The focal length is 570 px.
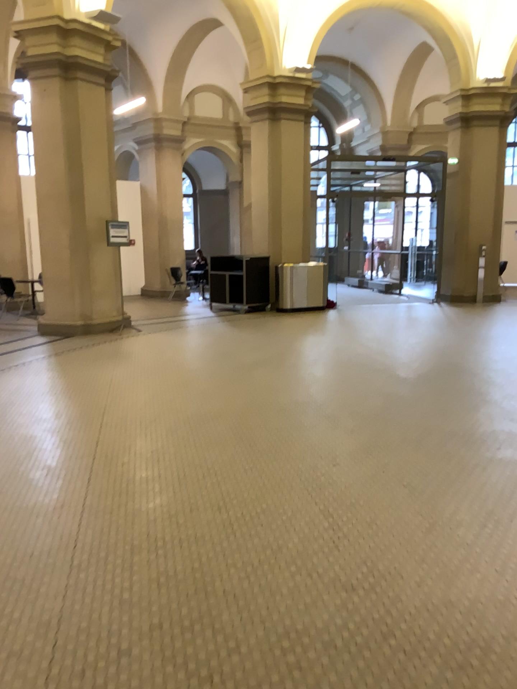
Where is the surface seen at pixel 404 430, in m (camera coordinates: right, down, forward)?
(1.12, 0.68, 4.42)

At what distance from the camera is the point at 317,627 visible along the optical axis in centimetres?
221

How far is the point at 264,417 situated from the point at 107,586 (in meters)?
2.45

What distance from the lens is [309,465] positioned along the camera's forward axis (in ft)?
12.4

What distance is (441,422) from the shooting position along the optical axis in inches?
181

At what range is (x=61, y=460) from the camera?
390 centimetres

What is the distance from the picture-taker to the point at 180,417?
15.7 feet

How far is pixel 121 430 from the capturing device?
447 centimetres

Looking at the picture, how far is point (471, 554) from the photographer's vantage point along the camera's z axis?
272 centimetres

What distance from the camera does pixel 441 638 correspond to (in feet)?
7.07

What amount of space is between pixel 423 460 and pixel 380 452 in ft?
0.99

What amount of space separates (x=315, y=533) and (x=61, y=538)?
1292mm

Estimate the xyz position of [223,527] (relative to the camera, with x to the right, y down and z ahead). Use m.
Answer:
(-0.19, 0.97, 2.98)

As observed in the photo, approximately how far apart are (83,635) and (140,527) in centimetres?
83

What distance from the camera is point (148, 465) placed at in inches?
150

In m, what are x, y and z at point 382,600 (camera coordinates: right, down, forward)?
(0.51, 1.08, 2.38)

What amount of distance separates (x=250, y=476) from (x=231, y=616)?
1.37m
